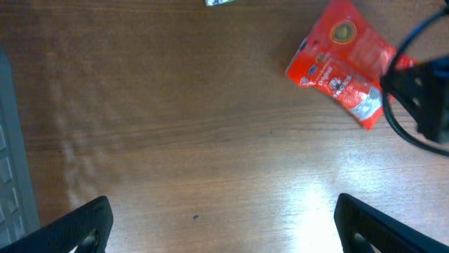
**What's the left-right separation from the fingertips to the red pouch at (342,59)?**
right: 145mm

**in my own camera frame should I move up or down so I'm pointing straight at the red pouch at (342,59)**
up

**Given the gripper's current pointing direction, how far ahead of the fingertips is the red pouch at (342,59)?**
about 218mm

